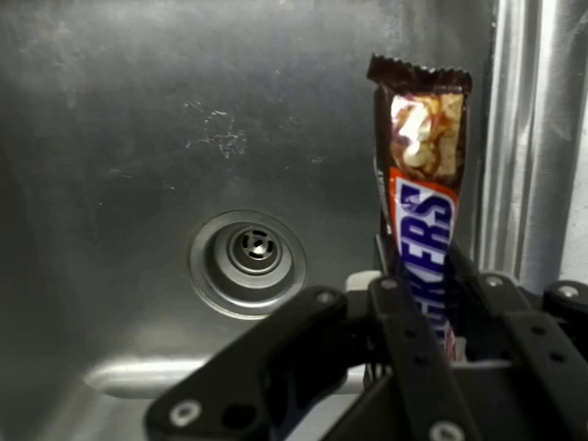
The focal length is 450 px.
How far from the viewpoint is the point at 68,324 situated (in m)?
0.455

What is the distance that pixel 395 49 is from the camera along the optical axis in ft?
1.137

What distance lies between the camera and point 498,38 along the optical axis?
0.741 feet

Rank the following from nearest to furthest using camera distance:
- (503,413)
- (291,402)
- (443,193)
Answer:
(503,413) < (291,402) < (443,193)

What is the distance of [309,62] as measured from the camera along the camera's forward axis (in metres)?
0.359

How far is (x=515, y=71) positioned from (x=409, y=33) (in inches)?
5.25

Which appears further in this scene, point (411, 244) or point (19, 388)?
point (19, 388)

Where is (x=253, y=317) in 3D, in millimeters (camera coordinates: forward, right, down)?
(461, -40, 99)

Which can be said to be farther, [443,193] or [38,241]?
[38,241]

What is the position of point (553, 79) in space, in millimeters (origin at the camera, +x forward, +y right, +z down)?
(225, 138, -75)

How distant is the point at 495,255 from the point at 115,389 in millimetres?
391

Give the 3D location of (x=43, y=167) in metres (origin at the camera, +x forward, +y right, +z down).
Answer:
(0.409, -0.216, -0.046)

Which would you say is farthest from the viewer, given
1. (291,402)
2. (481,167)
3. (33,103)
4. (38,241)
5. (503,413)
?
(38,241)

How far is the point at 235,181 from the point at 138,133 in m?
0.091

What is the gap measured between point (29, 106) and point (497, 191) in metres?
0.371

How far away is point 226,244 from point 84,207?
0.431 ft

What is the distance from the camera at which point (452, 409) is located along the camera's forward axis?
7.2cm

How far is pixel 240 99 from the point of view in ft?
1.235

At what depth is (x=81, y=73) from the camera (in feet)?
1.246

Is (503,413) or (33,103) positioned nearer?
(503,413)

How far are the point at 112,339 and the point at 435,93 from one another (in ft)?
1.457

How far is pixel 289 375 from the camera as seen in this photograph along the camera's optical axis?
10.4 centimetres

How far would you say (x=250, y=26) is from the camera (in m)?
0.354
